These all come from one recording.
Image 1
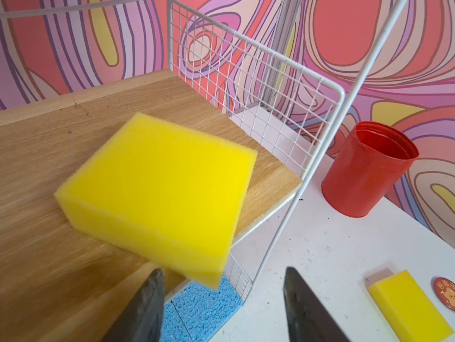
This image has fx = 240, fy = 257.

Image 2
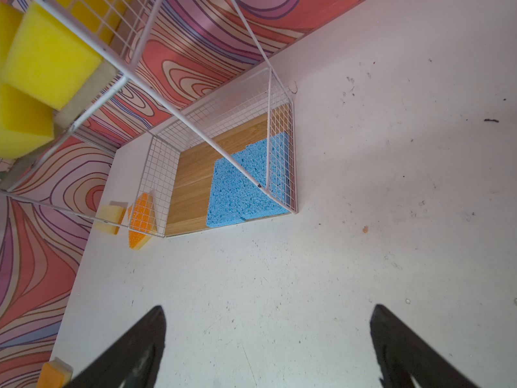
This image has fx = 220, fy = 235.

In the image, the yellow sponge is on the left.
